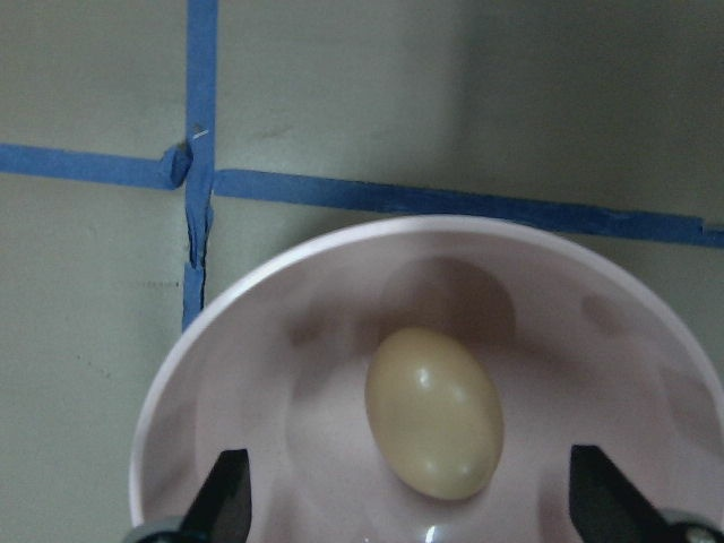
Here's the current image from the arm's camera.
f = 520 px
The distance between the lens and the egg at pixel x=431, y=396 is 16.0 centimeters.
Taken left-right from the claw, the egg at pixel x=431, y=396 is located 0.8 centimeters right.
